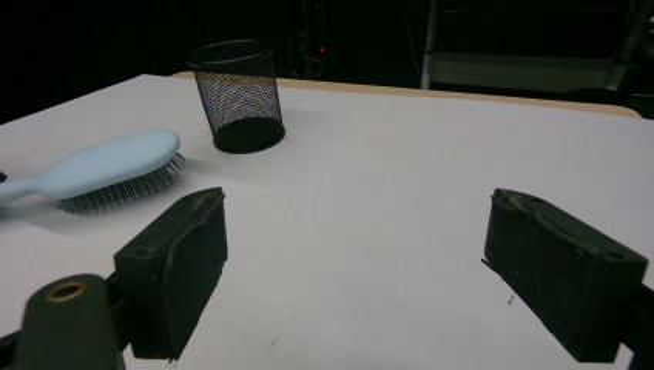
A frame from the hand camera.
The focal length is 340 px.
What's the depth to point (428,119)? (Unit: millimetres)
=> 402
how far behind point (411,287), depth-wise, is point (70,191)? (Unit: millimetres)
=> 59
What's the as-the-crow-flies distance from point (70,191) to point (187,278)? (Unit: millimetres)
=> 261
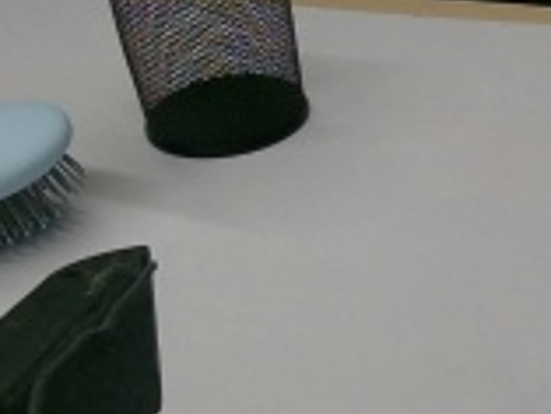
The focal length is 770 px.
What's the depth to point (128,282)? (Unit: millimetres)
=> 89
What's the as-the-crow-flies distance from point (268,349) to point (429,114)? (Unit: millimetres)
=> 175
